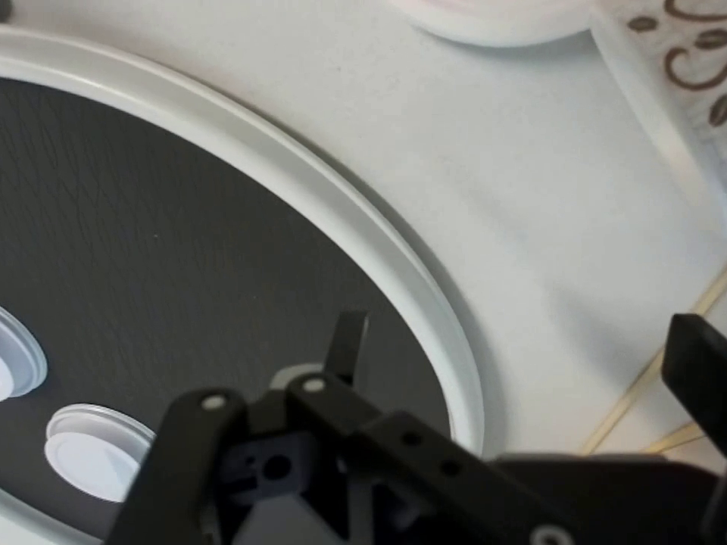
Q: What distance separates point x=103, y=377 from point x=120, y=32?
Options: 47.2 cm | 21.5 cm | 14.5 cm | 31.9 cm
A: 21.5 cm
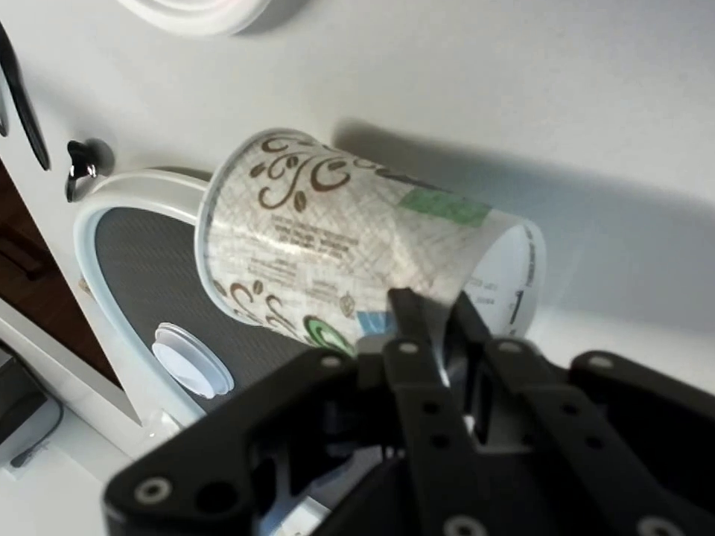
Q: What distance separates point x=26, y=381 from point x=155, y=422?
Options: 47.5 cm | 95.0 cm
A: 95.0 cm
